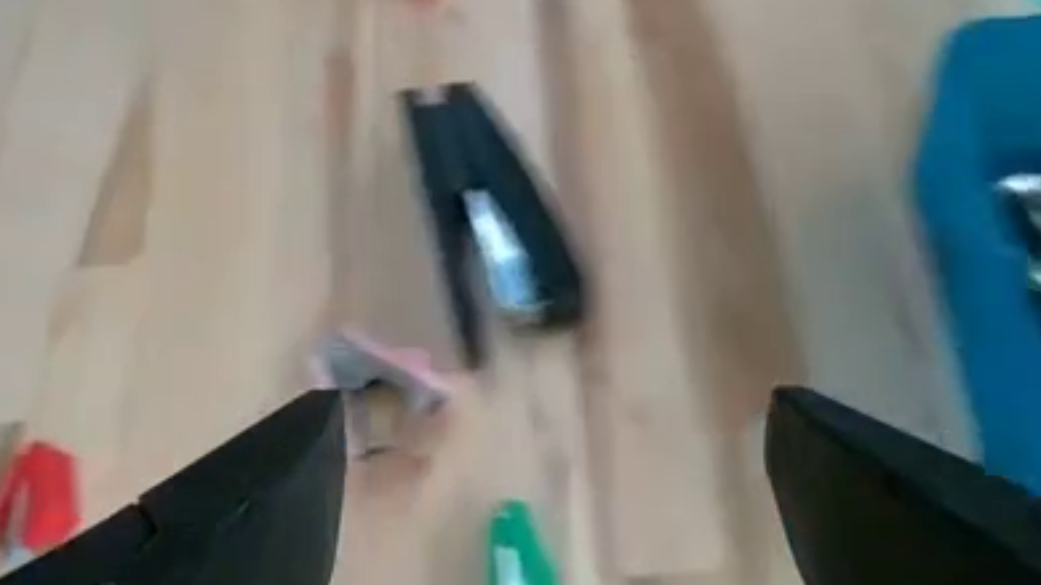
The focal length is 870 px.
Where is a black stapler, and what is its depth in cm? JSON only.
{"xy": [487, 207], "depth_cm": 34.2}
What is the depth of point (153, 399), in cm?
34.5
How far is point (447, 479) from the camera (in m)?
0.317
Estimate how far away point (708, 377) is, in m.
0.325
